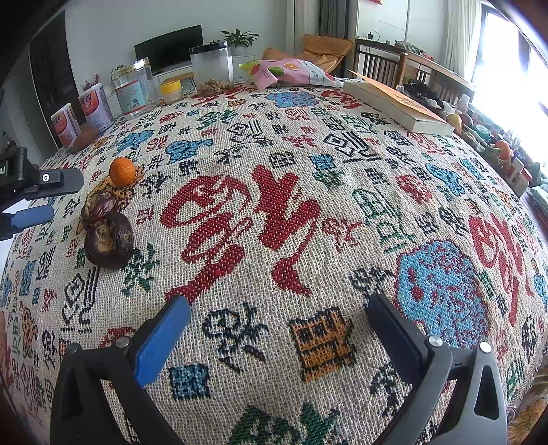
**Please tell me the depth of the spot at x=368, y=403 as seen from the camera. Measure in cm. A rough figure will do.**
7 centimeters

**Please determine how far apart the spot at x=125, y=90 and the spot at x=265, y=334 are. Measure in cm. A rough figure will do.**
48 centimeters

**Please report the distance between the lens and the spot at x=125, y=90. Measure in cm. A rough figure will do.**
26 centimeters

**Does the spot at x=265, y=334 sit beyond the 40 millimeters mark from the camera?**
Yes

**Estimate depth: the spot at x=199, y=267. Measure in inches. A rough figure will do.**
5 inches

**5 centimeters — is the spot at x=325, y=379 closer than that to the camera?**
No

